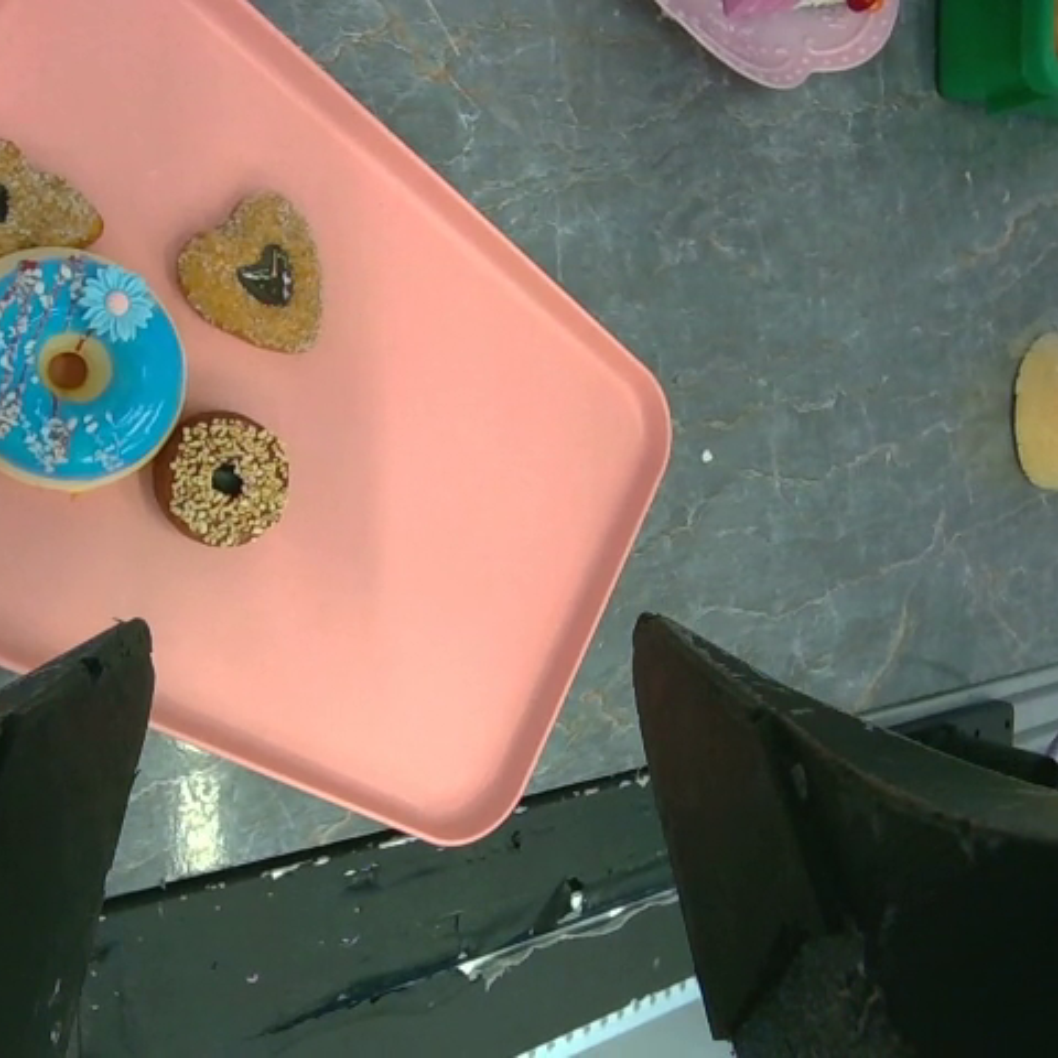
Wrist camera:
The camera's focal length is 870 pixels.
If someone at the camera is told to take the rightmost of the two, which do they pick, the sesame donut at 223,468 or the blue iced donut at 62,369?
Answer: the sesame donut
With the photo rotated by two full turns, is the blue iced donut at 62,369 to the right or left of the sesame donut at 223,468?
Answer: left
